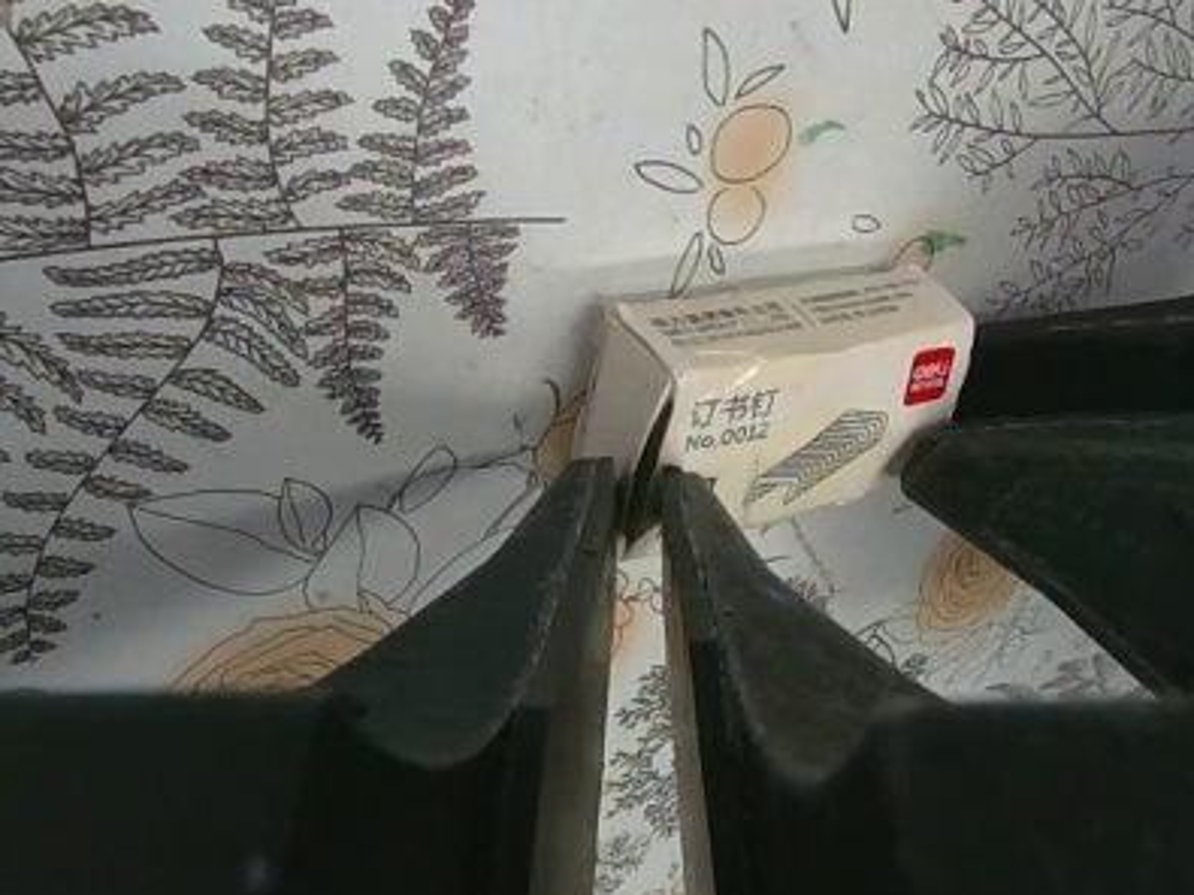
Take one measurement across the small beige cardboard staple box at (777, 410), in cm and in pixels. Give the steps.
Real span: about 3.2 cm
Edge pixels: (763, 288), (791, 519)
Apparent span = sqrt((791 - 763)^2 + (519 - 288)^2) = 233 px
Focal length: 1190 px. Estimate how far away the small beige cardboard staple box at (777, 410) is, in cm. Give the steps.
Distance = focal length * real span / apparent span = 1190 * 3.2 / 233 = 16.3 cm
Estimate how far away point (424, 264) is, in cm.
13.5
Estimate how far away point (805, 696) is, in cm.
7.7
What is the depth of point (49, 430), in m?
0.120
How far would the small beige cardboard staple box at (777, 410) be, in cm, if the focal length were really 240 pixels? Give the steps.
Distance = focal length * real span / apparent span = 240 * 3.2 / 233 = 3.3 cm
